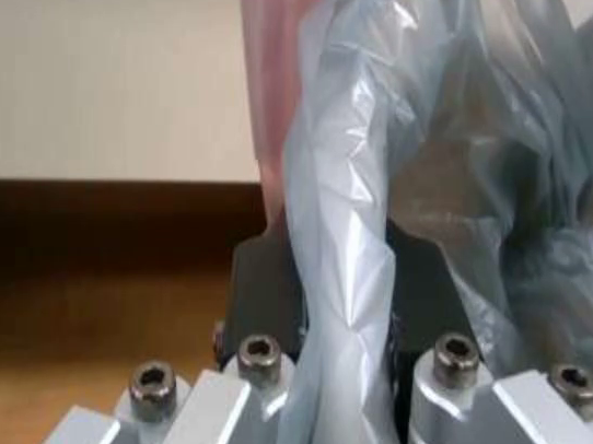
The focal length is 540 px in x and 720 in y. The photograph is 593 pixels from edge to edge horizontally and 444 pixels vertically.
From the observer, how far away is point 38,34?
0.301 meters

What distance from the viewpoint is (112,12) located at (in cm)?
30.7

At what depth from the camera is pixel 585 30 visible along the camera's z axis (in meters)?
0.141

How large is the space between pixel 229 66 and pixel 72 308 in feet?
1.074

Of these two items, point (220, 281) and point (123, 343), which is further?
point (220, 281)

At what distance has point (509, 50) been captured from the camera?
0.143m

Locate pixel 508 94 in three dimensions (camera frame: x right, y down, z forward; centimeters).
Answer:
(5.8, -2.6, 14.8)

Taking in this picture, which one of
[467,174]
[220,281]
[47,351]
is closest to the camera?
[467,174]

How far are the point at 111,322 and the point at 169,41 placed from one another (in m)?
0.310

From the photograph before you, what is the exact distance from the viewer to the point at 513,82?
0.482 feet

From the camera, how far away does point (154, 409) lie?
0.304 ft

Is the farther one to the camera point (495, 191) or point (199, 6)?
point (199, 6)

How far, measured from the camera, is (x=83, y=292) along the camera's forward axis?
57.7 centimetres

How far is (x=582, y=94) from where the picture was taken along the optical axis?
0.149m

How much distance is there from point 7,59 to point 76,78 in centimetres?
3.8

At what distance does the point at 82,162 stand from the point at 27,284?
0.934 ft

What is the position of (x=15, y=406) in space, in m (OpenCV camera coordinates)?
(-0.252, 0.124, 0.467)

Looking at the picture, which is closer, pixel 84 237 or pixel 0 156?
pixel 0 156

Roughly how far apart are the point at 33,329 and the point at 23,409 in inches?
3.12

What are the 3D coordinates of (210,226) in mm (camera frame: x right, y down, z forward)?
(-115, 4, 703)

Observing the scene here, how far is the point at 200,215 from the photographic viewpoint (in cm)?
71.8

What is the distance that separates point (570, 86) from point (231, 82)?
23.3 cm

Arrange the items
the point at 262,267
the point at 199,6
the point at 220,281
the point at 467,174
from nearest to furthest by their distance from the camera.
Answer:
the point at 262,267 < the point at 467,174 < the point at 199,6 < the point at 220,281
